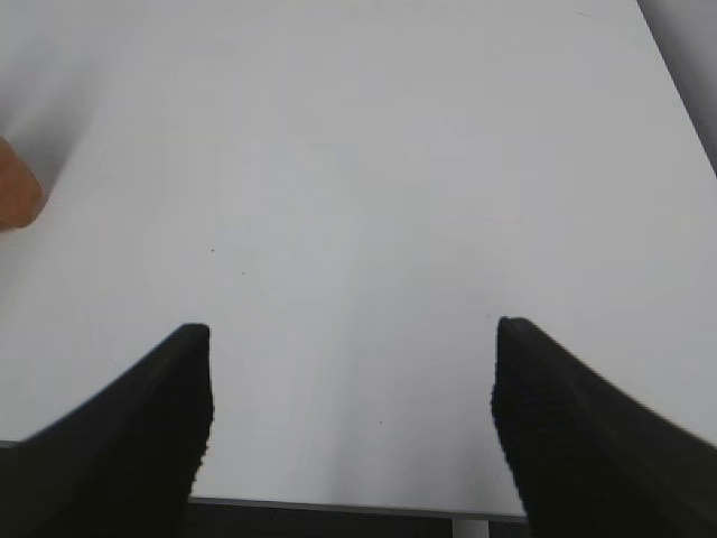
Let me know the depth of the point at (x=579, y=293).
approximately 0.388 m
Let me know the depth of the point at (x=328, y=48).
approximately 0.560 m
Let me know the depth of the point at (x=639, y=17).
approximately 0.592 m
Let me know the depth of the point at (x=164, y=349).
approximately 0.103 m
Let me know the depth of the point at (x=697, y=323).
approximately 0.374 m
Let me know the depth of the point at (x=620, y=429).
approximately 0.077 m
